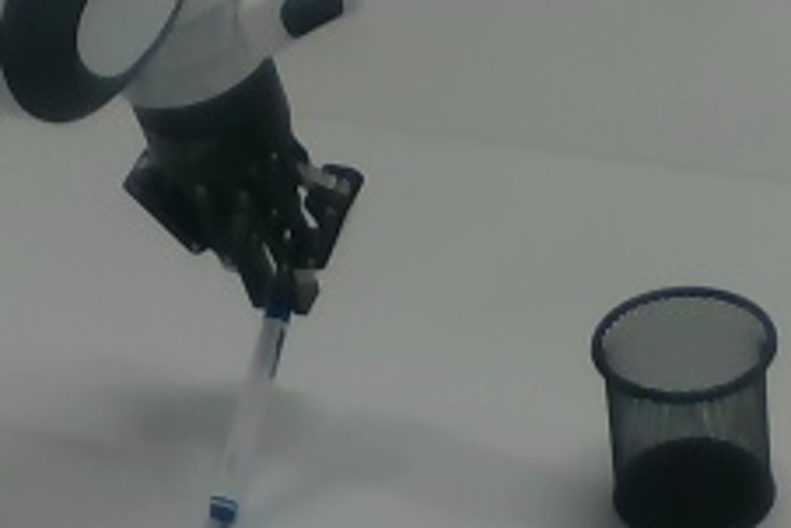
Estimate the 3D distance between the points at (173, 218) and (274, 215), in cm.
6.5
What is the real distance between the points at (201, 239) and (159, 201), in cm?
3.3
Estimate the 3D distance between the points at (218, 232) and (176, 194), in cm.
3.6
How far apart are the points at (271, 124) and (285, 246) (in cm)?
8.5
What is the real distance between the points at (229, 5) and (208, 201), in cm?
13.9
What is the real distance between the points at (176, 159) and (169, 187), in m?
0.08
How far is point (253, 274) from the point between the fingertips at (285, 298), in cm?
2.5
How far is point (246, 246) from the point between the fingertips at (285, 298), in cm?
4.1
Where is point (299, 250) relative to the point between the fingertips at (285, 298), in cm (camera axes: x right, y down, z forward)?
1.0, -2.7, -4.9
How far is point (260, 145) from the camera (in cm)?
105.3
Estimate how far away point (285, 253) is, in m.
1.12
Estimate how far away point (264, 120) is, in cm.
104.8
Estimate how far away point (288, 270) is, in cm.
112.8
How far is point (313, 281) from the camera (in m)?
1.14
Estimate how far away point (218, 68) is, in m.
1.00
